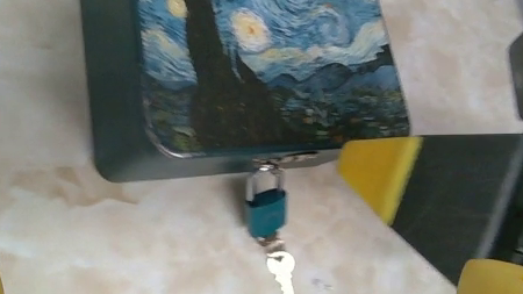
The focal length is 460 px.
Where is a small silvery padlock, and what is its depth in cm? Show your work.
Location: (265, 205)
Endpoints: (246, 201), (286, 201)
Span in the image = 286 - 246 = 40 px
True span: about 2.3 cm
Distance from the camera = focal length * true span / span in the image = 460 * 2.3 / 40 = 26.4 cm
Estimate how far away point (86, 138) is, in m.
0.24
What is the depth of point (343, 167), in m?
0.20
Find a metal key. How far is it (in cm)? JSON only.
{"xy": [281, 263], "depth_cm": 28.5}
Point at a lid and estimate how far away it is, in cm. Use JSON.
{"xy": [265, 54], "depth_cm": 22.4}
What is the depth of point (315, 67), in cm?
24.2
